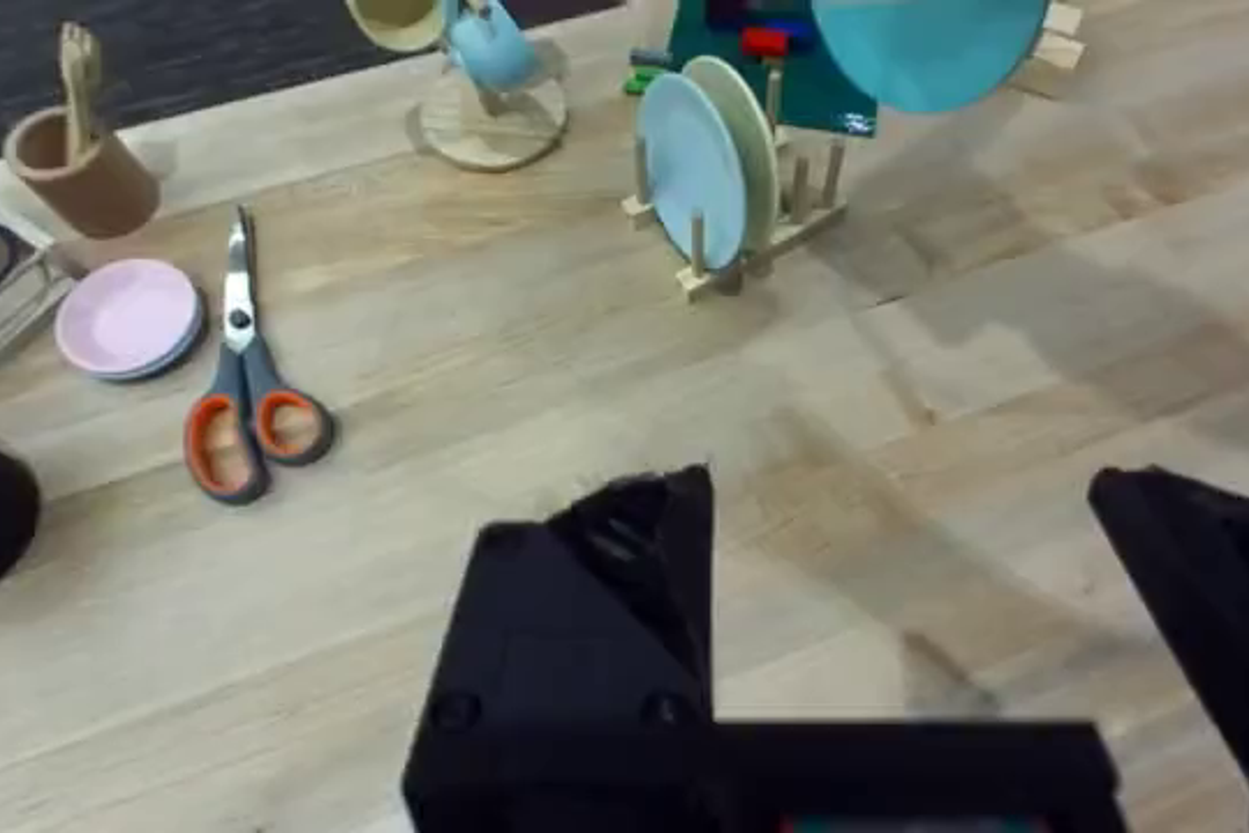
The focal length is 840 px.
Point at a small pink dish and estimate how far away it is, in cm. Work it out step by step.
Pixel: (132, 313)
Endpoints: (54, 320), (204, 320)
Size in pixels = 204 - 54 = 150 px
Real size ≈ 8.7 cm
Depth = focal length · real size / size in pixels = 840 · 8.7 / 150 = 48.7 cm
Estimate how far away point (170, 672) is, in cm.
43.6
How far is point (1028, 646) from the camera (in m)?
0.453
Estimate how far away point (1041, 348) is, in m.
0.532
